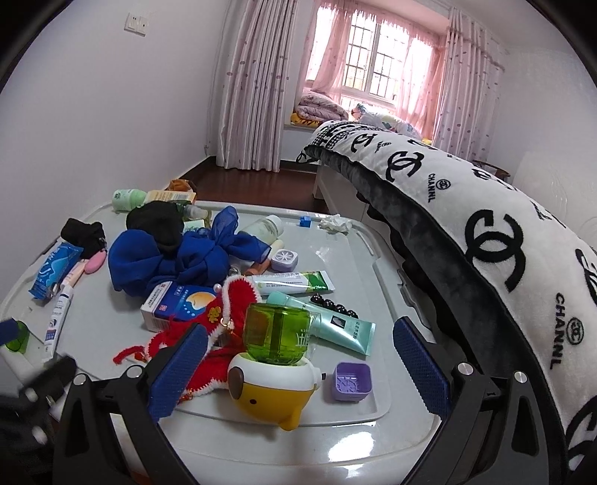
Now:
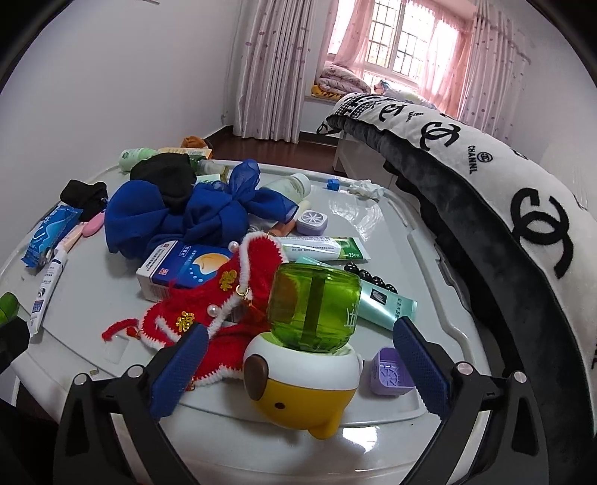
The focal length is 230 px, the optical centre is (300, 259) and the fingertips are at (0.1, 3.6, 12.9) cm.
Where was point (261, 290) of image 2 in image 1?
[240, 321]
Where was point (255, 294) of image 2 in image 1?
[235, 324]
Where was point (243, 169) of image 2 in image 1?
[224, 216]
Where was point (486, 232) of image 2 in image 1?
[442, 255]
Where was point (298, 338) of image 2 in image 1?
[266, 355]
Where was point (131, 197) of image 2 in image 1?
[131, 246]
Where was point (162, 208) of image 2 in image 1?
[157, 255]
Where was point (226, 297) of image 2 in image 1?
[213, 327]
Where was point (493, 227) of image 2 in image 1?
[448, 250]
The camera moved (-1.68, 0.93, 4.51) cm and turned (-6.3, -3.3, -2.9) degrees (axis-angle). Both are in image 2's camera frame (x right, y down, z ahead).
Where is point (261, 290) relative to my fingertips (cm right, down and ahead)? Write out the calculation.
In image 1: (240, 321)
Lens distortion: small
Corrected for the turn = (240, 321) rotated by (6.3, 3.3, 2.9) degrees = (253, 291)
Shift in x = 253 - 261 = -8 px, too small to triangulate
Estimated depth: about 14.3 cm
Right of the camera = (x - centre x) * depth / focal length = (261 - 300) * 14.3 / 230 = -2.4 cm
Down from the camera = (y - centre y) * depth / focal length = (290 - 259) * 14.3 / 230 = 1.9 cm
From the fingertips = (right, down, depth) - fingertips = (-2.4, 1.9, 14.3) - (0.1, 3.6, 12.9) = (-2.5, -1.7, 1.4) cm
Between the fingers? no
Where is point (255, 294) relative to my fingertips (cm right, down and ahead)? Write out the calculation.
In image 1: (235, 324)
Lens distortion: small
Corrected for the turn = (235, 324) rotated by (6.3, 3.3, 2.9) degrees = (248, 294)
Shift in x = 248 - 255 = -7 px, too small to triangulate
Estimated depth: about 13.9 cm
Right of the camera = (x - centre x) * depth / focal length = (255 - 300) * 13.9 / 230 = -2.7 cm
Down from the camera = (y - centre y) * depth / focal length = (294 - 259) * 13.9 / 230 = 2.1 cm
From the fingertips = (right, down, depth) - fingertips = (-2.7, 2.1, 13.9) - (0.1, 3.6, 12.9) = (-2.8, -1.5, 1.0) cm
Between the fingers? maybe
